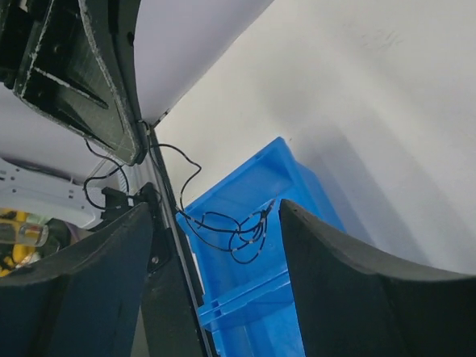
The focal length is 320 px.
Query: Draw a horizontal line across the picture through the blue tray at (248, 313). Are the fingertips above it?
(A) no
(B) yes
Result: B
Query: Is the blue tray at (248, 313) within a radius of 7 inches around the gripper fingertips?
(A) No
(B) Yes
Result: A
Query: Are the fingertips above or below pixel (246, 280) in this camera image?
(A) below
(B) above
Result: B
